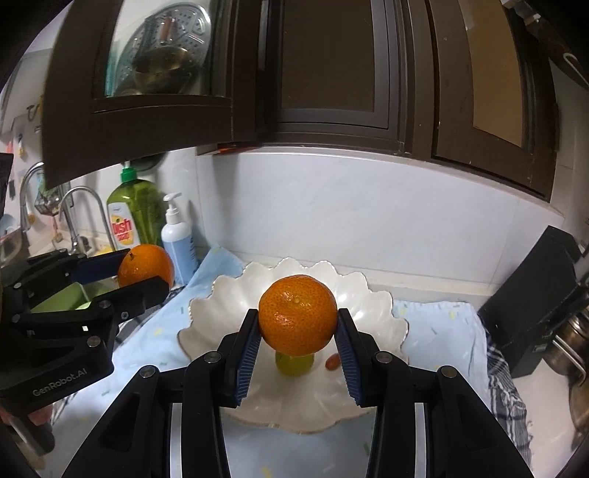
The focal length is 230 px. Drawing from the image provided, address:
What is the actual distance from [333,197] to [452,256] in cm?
23.9

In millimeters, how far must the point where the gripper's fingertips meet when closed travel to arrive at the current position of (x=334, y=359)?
177

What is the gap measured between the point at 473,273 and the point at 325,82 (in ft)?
1.60

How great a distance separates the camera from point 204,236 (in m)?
0.43

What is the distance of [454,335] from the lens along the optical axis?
29.0 centimetres

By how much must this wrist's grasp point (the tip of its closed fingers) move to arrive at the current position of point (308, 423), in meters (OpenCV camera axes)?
(0.008, 0.116, 0.032)

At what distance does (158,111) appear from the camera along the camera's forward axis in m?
0.18

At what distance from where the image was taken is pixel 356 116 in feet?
1.30

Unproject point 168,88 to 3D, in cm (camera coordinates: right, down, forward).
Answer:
(-21.5, -27.5, 25.8)

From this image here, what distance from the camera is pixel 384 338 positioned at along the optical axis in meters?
0.27

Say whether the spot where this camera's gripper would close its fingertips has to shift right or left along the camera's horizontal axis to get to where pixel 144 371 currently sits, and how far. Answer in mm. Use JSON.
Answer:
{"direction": "left", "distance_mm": 59}

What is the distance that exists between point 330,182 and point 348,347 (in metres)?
0.28

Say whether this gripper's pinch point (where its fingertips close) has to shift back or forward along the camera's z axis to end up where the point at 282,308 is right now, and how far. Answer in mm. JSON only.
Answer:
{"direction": "back", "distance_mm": 23}

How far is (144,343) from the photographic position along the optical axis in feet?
0.91

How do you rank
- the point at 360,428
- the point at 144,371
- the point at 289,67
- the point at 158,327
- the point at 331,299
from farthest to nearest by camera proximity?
the point at 289,67, the point at 158,327, the point at 360,428, the point at 331,299, the point at 144,371

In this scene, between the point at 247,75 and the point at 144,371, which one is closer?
the point at 144,371

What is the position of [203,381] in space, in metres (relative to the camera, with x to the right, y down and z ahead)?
(-0.032, 0.044, 0.064)

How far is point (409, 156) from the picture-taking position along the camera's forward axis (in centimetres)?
34.2

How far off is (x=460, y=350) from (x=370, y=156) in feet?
1.11

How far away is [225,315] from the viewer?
1.061ft

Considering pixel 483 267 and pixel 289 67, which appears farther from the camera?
pixel 289 67

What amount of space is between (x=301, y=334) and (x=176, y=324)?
316mm

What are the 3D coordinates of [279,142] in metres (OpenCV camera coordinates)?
(-0.035, -0.208, 0.392)

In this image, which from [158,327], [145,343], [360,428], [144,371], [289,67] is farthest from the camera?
[289,67]

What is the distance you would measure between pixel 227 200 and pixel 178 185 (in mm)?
116

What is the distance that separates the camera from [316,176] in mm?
332
